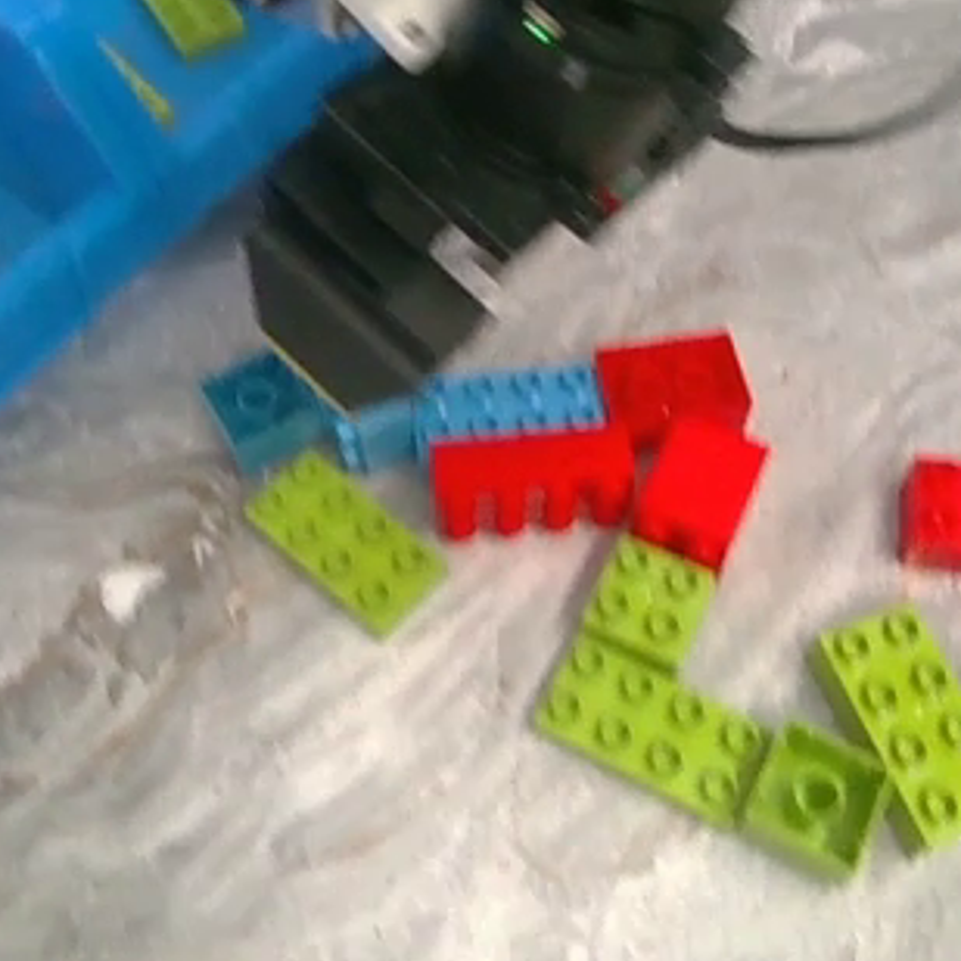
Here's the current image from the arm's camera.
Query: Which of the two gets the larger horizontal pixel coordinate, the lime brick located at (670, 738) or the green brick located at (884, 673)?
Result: the green brick
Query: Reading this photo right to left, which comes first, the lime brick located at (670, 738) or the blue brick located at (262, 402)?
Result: the lime brick
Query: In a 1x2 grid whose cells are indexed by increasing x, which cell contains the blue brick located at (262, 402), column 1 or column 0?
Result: column 0
